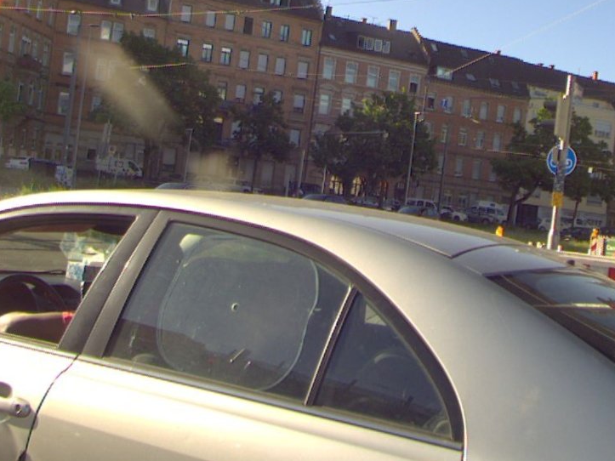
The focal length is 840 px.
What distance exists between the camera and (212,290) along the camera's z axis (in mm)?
3717

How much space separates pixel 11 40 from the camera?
2701 inches

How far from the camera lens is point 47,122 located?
254 feet

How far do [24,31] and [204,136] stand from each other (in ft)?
59.0

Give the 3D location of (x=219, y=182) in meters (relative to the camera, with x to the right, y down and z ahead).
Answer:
(-7.61, -4.07, 72.50)

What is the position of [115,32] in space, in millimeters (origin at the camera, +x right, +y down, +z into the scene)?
(-18407, -18184, 79236)

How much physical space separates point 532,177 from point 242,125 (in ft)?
92.9

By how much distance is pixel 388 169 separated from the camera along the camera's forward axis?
254 ft

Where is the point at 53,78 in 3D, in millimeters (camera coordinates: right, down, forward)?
(-23651, -13622, 77365)

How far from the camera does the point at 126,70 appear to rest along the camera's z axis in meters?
65.1

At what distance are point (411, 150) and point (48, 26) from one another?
114 feet

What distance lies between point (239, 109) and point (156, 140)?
784cm

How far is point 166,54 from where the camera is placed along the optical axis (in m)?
65.2

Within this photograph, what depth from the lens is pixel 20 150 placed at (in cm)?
7302

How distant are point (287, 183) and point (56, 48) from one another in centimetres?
2589

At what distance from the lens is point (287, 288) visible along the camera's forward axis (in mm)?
2952

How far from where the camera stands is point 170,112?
62.9 metres
